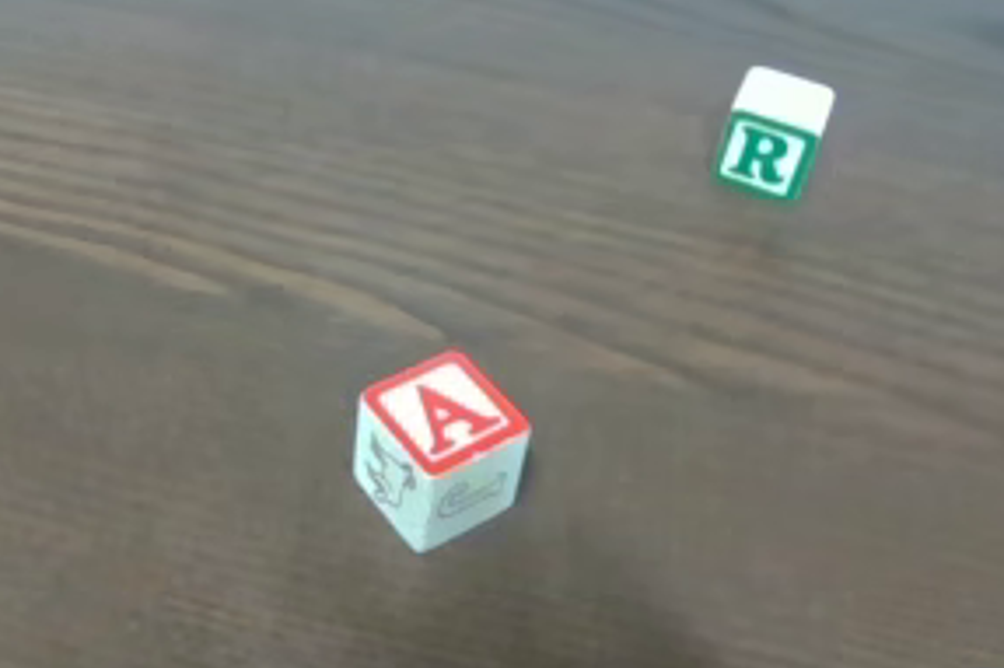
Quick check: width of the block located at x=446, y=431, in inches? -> roughly 1.6 in
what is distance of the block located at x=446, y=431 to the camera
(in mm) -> roughly 261 mm
